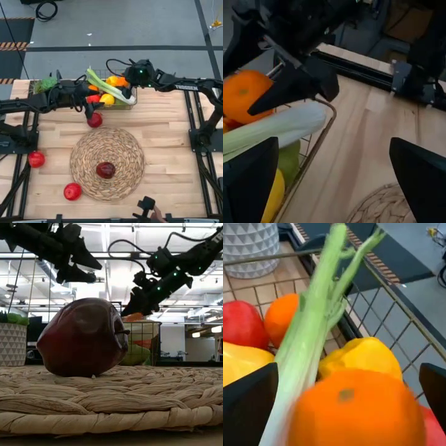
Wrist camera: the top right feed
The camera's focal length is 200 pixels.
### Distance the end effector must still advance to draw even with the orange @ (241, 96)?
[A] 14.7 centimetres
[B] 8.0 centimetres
A

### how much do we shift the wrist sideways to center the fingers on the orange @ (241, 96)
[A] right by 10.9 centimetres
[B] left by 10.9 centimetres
B

